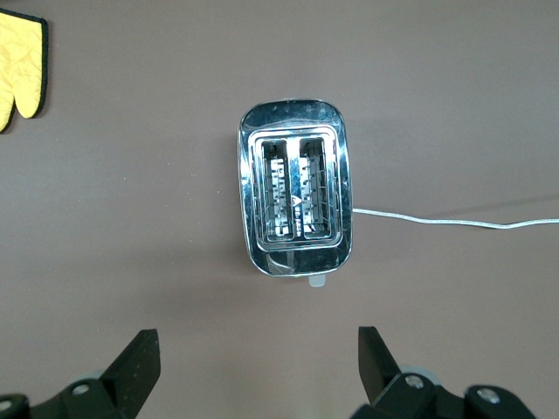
**What's the camera's distance to the surface at <412, 65>?
[A] 94 cm
[B] 63 cm
[C] 139 cm**
B

**I want to know how far the surface at <229, 15> is from the camera.
[A] 37 cm
[B] 22 cm
[C] 62 cm
[D] 13 cm**
C

**Distance between the surface at <191, 120> and the surface at <284, 127> please
[A] 25 cm
[B] 13 cm**
A

